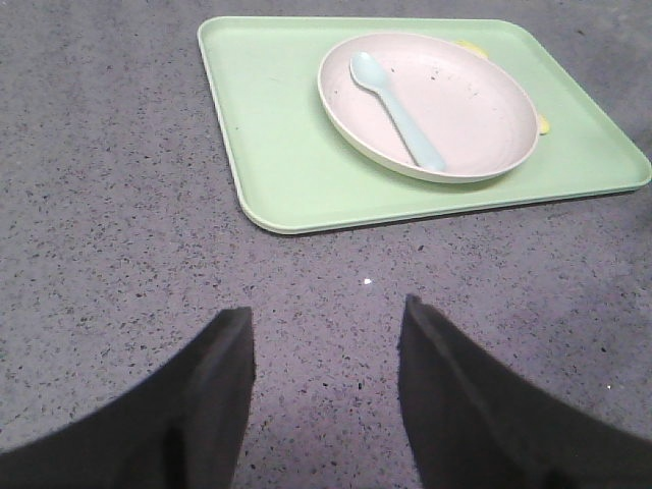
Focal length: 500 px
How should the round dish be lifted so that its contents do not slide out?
Grip it firmly by the rim and keep it level while raising it slowly.

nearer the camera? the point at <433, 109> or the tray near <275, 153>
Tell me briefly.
The tray near <275, 153>, it seems.

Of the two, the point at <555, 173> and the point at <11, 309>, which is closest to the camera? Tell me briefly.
The point at <11, 309> is the nearer one.

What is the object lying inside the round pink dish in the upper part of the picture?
A pale blue spoon

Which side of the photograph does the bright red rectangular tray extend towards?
The tray is pale green, not red.

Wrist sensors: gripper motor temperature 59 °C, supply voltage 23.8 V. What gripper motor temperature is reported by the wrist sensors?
59 °C

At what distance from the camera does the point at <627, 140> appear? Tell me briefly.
The point at <627, 140> sits about 18.8 inches away.

